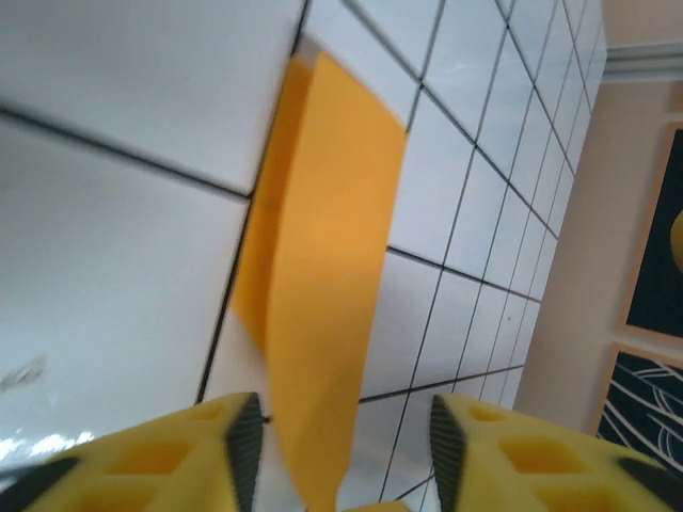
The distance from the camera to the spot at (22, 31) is 4.1 in.
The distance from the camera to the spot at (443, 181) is 11.9 in.
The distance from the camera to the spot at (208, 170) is 6.1 in.
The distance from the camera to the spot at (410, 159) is 10.3 in.
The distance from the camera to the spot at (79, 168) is 4.8 in.
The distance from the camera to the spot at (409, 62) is 9.4 in.
